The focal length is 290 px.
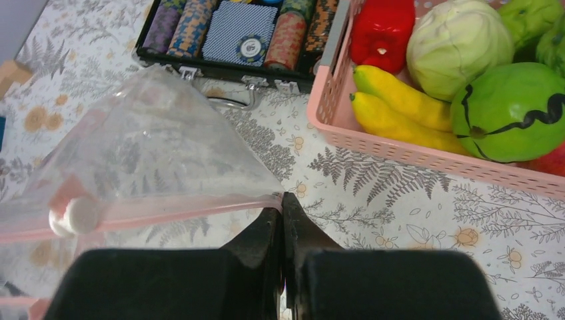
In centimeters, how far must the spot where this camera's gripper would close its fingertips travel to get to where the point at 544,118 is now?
19.2

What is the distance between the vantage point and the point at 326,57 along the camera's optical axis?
29.0cm

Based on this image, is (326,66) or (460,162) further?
(326,66)

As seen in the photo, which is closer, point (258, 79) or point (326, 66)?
point (326, 66)

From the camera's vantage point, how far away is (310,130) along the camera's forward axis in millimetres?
364

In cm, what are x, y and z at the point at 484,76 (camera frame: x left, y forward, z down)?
(-15.5, 22.2, -6.8)

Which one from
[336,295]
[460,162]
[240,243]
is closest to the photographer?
[336,295]

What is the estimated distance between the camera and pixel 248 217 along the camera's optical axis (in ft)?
1.170

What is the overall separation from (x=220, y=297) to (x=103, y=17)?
62.0cm

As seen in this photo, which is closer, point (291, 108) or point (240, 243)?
point (240, 243)

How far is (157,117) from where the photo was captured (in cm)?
42.1

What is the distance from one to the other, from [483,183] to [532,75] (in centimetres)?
13.8

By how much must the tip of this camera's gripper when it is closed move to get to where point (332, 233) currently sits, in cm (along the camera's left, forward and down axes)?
(-5.4, 18.0, 6.1)

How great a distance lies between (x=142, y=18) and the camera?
47.5cm

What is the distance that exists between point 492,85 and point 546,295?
0.704 ft

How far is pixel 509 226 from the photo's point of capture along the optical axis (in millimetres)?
292

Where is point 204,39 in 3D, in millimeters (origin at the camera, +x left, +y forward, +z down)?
(114, 404, -174)

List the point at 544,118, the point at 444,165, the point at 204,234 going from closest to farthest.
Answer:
1. the point at 544,118
2. the point at 444,165
3. the point at 204,234

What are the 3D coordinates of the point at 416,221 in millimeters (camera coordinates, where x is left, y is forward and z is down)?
(-143, 312, 63)

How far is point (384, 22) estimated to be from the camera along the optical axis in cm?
30.0

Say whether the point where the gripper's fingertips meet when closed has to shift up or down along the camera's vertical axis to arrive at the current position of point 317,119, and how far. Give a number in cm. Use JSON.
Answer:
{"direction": "up", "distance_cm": 6.2}

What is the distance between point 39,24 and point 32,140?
0.234m

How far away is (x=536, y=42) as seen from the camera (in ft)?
0.871

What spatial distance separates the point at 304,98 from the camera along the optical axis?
1.234ft

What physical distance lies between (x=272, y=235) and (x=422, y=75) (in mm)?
260

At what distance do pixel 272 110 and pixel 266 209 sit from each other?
0.921 feet

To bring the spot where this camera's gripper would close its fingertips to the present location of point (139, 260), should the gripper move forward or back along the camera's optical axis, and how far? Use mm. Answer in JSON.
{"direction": "back", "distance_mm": 116}
